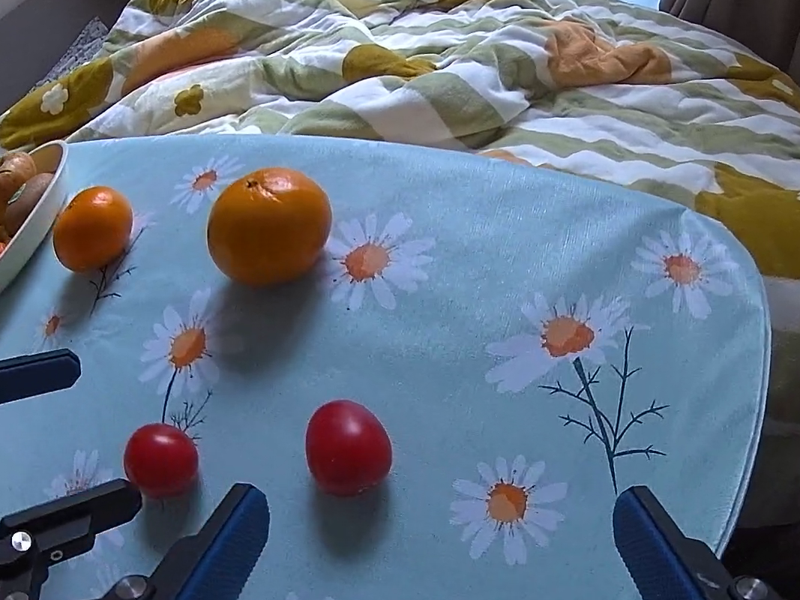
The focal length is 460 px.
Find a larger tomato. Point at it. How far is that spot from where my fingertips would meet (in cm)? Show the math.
Where the fingertips would meet: pixel (440, 493), depth ≈ 12.9 cm
Larger tomato: pixel (346, 445), depth ≈ 14.8 cm
Forward = object depth - fingertip depth = 14.8 - 12.9 = 1.9 cm
Right of the fingertips ≈ -3.1 cm
Down from the fingertips ≈ -1.1 cm
Straight-line distance = √(forward² + right² + down²) = √(1.9² + (-3.1)² + (-1.1)²) = 3.8 cm
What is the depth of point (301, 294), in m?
0.21
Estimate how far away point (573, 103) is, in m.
0.58
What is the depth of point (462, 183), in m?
0.23
